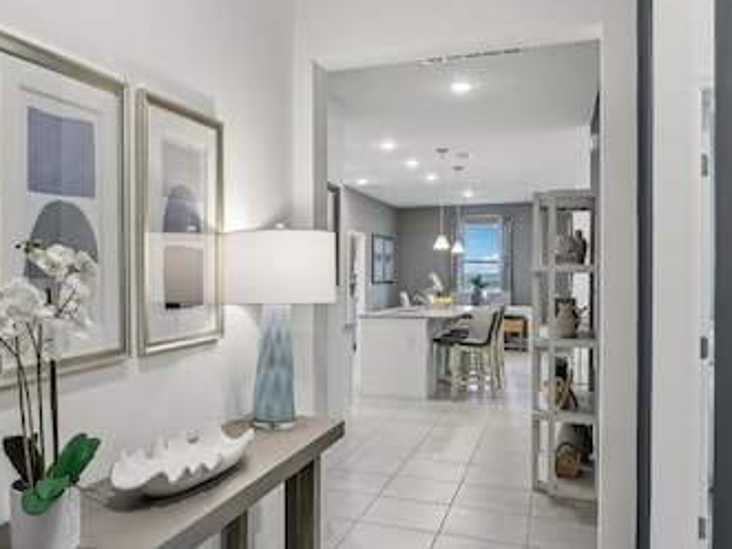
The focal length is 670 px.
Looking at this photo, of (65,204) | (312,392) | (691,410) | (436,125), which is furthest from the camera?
(436,125)

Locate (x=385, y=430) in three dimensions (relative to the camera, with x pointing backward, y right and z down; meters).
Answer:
(-5.61, 0.14, 1.30)

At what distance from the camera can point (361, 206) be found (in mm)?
11043

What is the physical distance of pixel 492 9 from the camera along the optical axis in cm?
292

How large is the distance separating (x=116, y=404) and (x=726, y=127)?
1.64m

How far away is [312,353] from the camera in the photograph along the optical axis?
315cm

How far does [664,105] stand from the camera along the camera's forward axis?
241 cm

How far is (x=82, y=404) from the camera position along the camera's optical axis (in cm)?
173

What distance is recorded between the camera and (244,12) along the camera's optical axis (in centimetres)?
267

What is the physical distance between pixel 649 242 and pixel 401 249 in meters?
10.9

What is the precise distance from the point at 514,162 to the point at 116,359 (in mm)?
7236

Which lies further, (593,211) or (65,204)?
(593,211)

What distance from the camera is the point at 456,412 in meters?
6.39

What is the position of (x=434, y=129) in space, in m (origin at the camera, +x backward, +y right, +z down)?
(-6.37, 0.61, -1.35)

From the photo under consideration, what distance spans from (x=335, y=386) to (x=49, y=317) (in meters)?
3.59

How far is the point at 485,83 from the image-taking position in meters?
4.93

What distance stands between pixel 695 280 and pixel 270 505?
1889mm

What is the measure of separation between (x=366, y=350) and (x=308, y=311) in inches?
165

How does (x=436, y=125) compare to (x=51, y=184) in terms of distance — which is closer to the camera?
(x=51, y=184)

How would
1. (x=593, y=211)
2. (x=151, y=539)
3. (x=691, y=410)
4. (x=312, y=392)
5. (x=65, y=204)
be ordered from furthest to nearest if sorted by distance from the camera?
(x=593, y=211) > (x=312, y=392) > (x=691, y=410) > (x=65, y=204) > (x=151, y=539)

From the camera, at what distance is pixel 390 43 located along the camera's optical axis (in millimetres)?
3040

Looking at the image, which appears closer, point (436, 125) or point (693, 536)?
point (693, 536)

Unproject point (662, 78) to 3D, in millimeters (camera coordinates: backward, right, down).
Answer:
(-2407, 991, -663)
